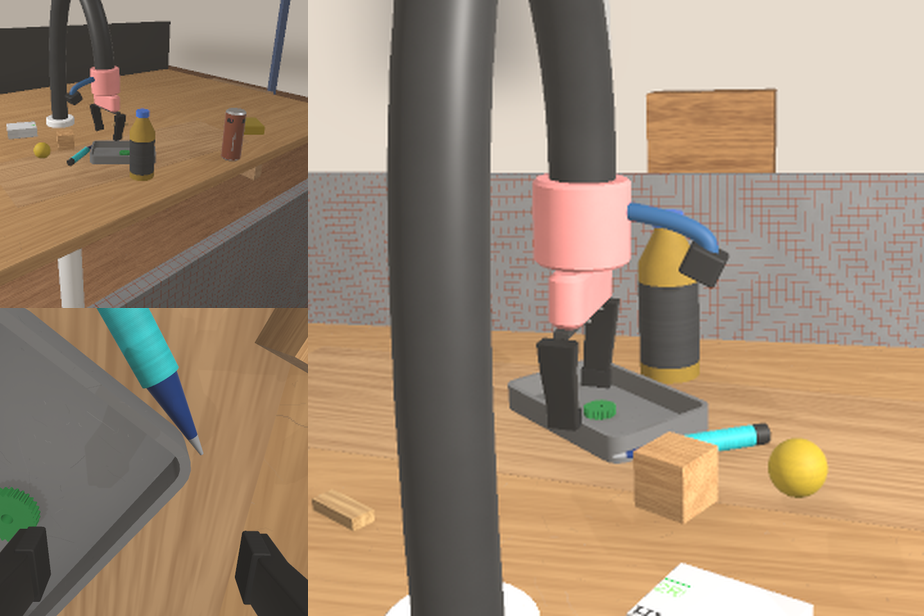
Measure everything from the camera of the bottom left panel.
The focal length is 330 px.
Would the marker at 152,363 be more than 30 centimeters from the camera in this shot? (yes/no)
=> No
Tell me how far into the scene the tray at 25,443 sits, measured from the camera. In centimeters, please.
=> About 15.6 centimeters
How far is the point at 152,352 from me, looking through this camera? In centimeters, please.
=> About 12.5 centimeters
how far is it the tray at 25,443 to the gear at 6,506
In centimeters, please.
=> About 3.3 centimeters
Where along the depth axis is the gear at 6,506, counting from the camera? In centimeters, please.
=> About 16.2 centimeters
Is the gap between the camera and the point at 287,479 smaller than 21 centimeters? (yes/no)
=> Yes
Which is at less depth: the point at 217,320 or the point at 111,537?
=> The point at 217,320
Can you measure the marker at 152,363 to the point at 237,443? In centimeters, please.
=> About 6.2 centimeters
